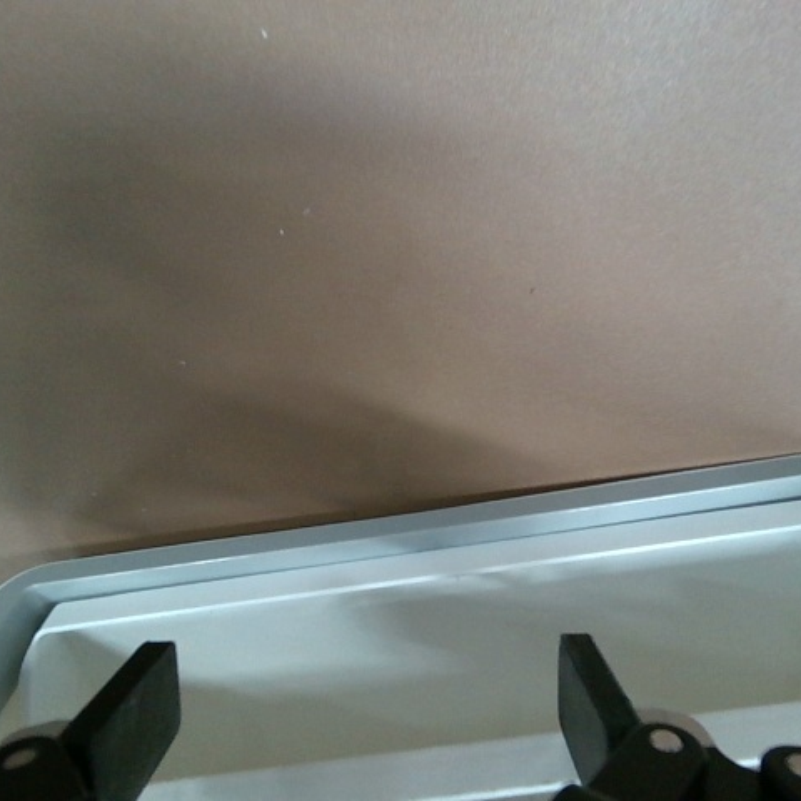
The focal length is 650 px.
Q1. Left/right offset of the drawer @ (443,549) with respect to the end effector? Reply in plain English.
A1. Compared with the fingertips, the drawer @ (443,549) sits off to the side by 1.9 cm right.

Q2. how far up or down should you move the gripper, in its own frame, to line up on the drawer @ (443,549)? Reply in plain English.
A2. In the end effector frame, the vertical misalignment between the approach axis and the drawer @ (443,549) is 1.6 cm up.

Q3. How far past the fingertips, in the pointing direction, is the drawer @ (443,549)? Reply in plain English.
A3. Along where the gripper points, the separation between its tips and the drawer @ (443,549) is 3.6 cm.

